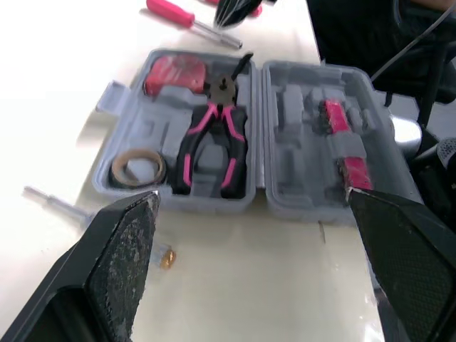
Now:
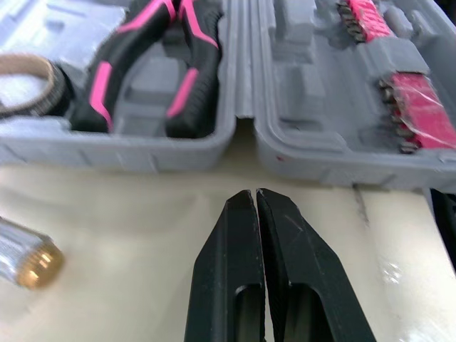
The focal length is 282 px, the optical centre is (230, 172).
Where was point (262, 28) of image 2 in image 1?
[270, 130]
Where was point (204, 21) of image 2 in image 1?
[236, 124]
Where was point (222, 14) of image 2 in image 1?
[247, 117]
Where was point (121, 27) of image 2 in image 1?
[191, 130]
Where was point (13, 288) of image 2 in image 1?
[155, 270]
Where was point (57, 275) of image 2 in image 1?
[172, 264]
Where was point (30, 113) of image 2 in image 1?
[153, 184]
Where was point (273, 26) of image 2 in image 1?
[276, 124]
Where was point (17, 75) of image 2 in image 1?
[140, 159]
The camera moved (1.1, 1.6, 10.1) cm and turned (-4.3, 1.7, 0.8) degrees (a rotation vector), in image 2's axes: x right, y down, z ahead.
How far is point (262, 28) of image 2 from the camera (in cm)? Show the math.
Same point in image 1: (270, 130)
Lens distortion: small
Without the rotation = (270, 130) rotated by (4.3, -1.7, -0.8) degrees = (261, 108)
Parallax in y = 108 - 28 = 80 px
Pixels from centre = 108 - 172 = -64 px
Depth = (focal length × move down - pixels from centre × move ahead) / parallax = (282 × 1.6 - (-64) × 10.1) / 80 = (451.2 - (-646.4)) / 80 = 1097.6 / 80 = 13.7 cm
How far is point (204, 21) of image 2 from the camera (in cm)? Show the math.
Same point in image 1: (236, 124)
Lens distortion: small
Without the rotation = (236, 124) rotated by (4.3, -1.7, -0.8) degrees = (227, 102)
Parallax in y = 102 - 21 = 81 px
Pixels from centre = 102 - 172 = -70 px
Depth = (focal length × move down - pixels from centre × move ahead) / parallax = (282 × 1.6 - (-70) × 10.1) / 81 = (451.2 - (-707)) / 81 = 1158.2 / 81 = 14.3 cm
